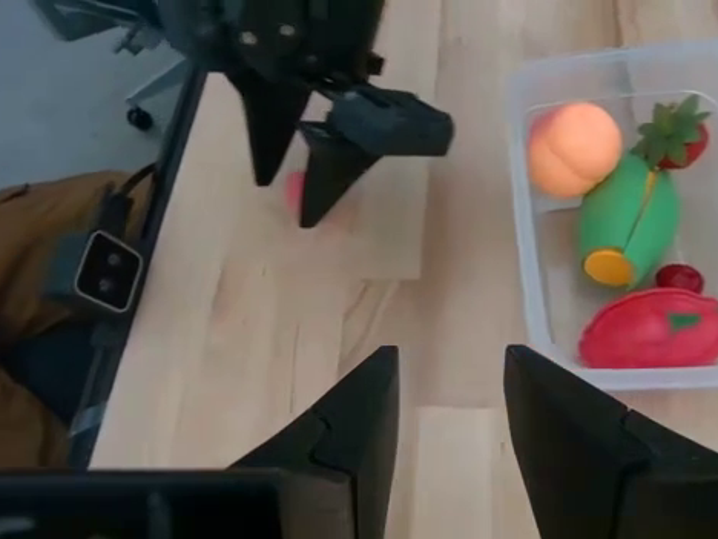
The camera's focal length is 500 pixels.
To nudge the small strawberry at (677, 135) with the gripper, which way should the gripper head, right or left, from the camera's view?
right
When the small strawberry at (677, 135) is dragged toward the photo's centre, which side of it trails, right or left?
right
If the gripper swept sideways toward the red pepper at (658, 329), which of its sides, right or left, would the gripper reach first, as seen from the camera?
left
